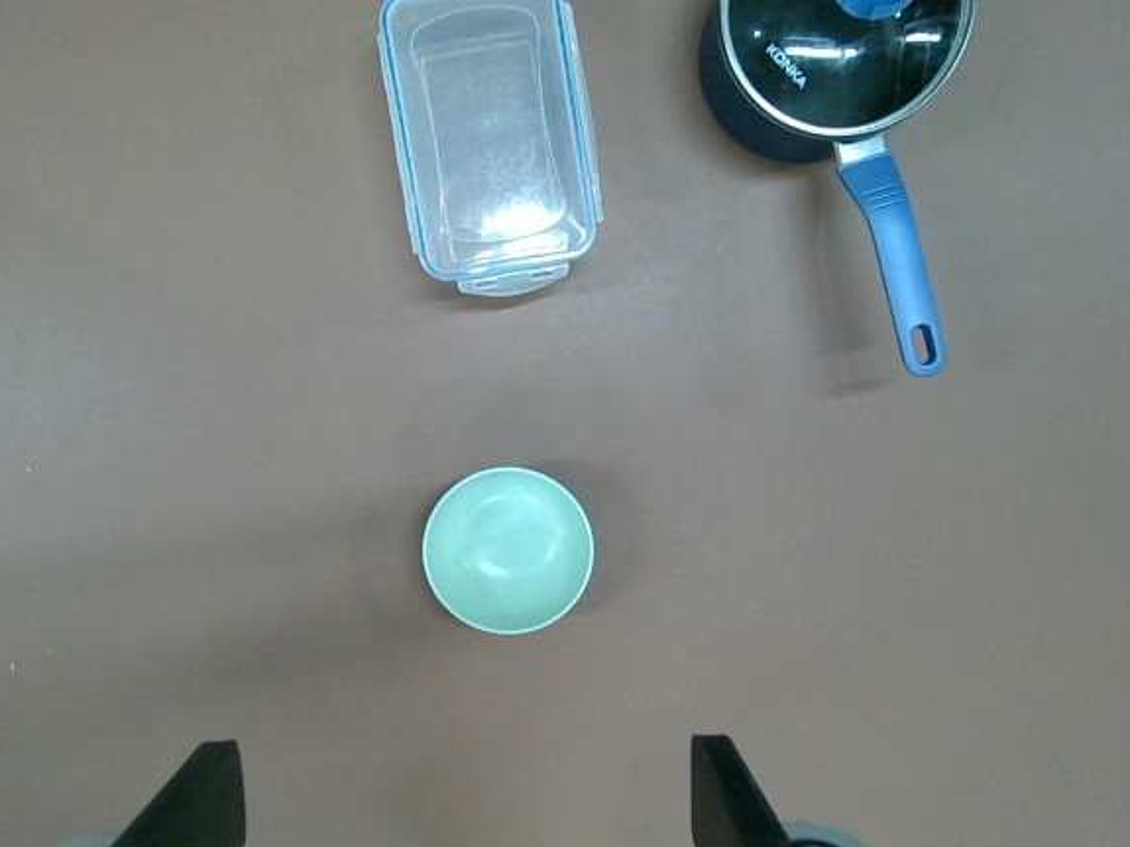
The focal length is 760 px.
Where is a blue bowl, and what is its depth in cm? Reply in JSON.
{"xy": [506, 549], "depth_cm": 63.0}
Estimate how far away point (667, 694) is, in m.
0.65
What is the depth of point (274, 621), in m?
0.65
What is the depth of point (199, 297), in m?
0.62
